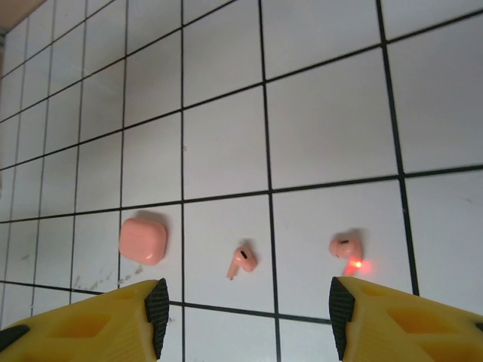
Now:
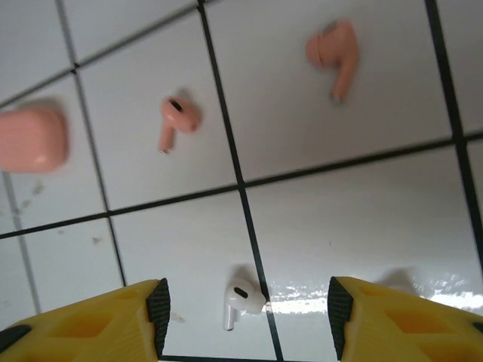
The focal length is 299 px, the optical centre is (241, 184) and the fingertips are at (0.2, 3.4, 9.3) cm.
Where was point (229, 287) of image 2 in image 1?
out of view
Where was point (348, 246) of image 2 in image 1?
out of view
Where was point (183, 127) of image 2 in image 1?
[244, 267]
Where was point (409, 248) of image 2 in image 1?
out of view
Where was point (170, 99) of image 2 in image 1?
[240, 249]
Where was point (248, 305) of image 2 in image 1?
out of view
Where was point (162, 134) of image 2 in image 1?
[230, 267]
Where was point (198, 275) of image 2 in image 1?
out of view
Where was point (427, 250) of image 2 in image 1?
out of view
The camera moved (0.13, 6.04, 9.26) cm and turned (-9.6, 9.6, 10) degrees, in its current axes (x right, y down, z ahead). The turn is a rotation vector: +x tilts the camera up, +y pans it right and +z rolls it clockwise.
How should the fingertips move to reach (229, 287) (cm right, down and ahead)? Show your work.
Match in image 1: out of view, so can't triangulate
Estimated depth ≈ 16.3 cm
Right of the camera = (x - centre x) × depth / focal length = (229 - 241) × 16.3 / 299 = -0.7 cm
Down from the camera = (y - centre y) × depth / focal length = (287 - 184) × 16.3 / 299 = 5.6 cm
Offset = (right, down, depth) - fingertips = (-0.7, 5.6, 16.3) - (0.2, 3.4, 9.3) = (-0.9, 2.2, 7.0) cm
Between the fingers? no
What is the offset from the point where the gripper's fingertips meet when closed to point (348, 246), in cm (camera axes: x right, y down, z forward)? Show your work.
Match in image 1: out of view, so can't triangulate
Estimated depth ≈ 14.2 cm
Right of the camera = (x - centre x) × depth / focal length = (348 - 241) × 14.2 / 299 = 5.1 cm
Down from the camera = (y - centre y) × depth / focal length = (246 - 184) × 14.2 / 299 = 2.9 cm
Offset = (right, down, depth) - fingertips = (5.1, 2.9, 14.2) - (0.2, 3.4, 9.3) = (4.9, -0.5, 4.9) cm
Between the fingers? no
